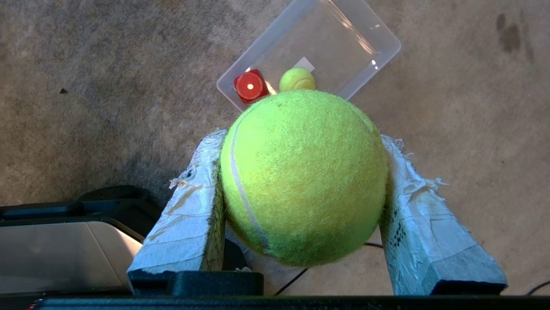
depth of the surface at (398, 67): 529 mm
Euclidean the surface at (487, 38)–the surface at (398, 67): 172 mm
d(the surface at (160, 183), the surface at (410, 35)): 574 mm
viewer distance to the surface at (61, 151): 573 mm
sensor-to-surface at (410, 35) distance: 516 mm
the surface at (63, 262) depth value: 351 mm
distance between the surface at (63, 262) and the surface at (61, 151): 318 mm
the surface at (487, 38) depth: 517 mm
